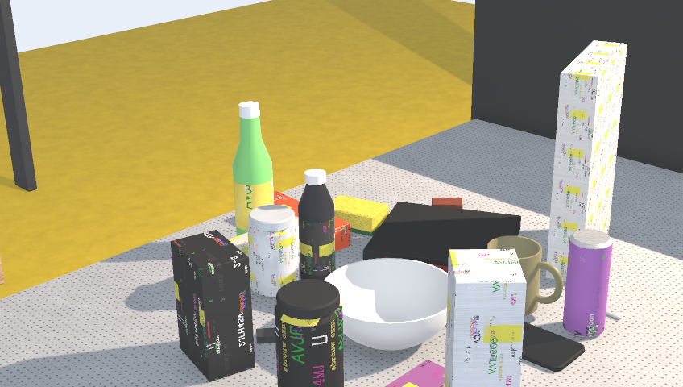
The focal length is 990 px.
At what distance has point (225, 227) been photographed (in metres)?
1.606

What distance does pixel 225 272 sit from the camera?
1151 mm

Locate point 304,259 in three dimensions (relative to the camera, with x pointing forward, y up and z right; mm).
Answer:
(1411, -94, -52)

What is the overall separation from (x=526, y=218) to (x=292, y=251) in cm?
45.4

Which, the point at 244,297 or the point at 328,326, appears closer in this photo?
the point at 328,326

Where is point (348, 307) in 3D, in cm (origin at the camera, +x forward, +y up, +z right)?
(131.5, -15.2, 0.9)

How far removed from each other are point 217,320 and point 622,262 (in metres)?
0.643

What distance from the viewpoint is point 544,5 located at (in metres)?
1.901

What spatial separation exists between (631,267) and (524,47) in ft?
2.125

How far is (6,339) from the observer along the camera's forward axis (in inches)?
50.79

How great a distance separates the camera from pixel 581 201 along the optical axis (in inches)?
53.58

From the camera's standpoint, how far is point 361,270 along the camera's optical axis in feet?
4.392

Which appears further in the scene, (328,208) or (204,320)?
(328,208)

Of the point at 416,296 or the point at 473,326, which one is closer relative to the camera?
the point at 473,326

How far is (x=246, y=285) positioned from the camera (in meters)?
1.173

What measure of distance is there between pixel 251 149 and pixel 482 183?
495 mm

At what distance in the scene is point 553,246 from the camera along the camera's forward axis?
1403 millimetres
